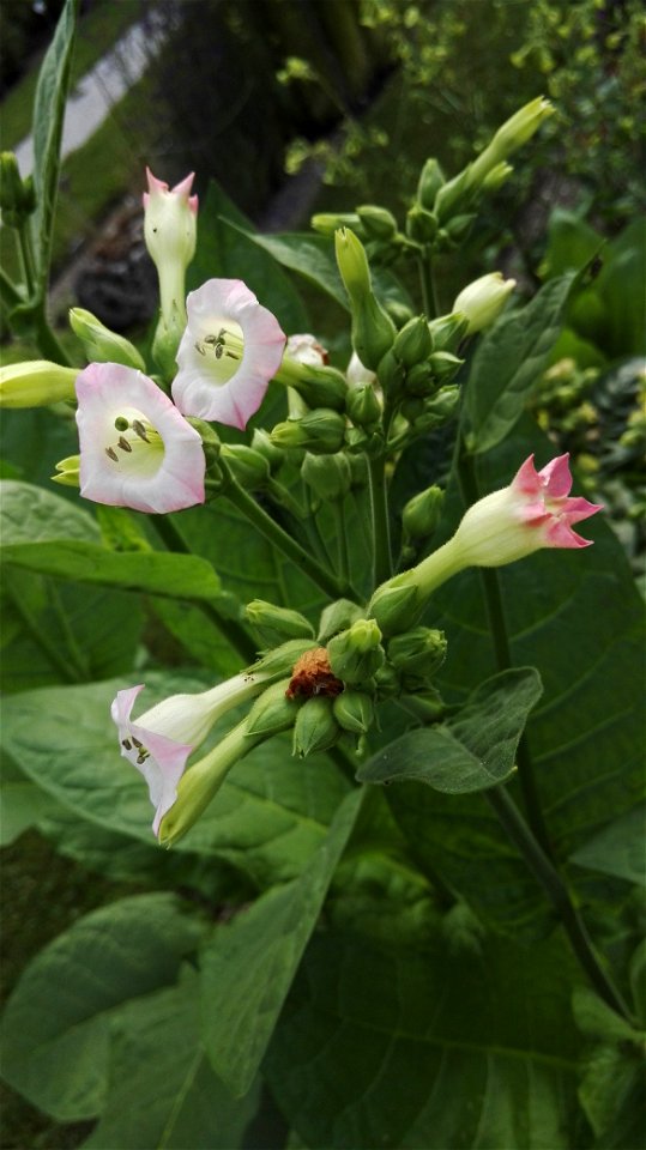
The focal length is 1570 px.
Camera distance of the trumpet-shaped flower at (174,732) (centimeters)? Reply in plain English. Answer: The camera depth at the trumpet-shaped flower at (174,732) is 31.6 cm.
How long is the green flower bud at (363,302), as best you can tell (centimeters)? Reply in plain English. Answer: Along its longest axis, the green flower bud at (363,302) measures 3.0 cm.
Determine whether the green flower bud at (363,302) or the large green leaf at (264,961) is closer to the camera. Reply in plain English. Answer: Checking the green flower bud at (363,302) against the large green leaf at (264,961), the one with less depth is the green flower bud.
